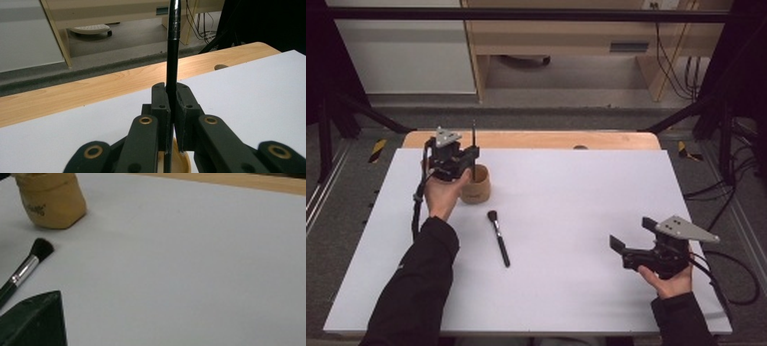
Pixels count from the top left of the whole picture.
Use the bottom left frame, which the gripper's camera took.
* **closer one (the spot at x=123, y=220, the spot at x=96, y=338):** spot at x=96, y=338
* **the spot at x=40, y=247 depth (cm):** 37.2
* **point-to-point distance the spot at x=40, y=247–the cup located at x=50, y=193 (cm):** 7.3
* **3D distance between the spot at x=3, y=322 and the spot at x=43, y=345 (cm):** 1.1
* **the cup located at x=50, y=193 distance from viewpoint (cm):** 39.6
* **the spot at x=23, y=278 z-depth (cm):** 34.1
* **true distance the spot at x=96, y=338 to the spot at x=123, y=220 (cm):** 20.1
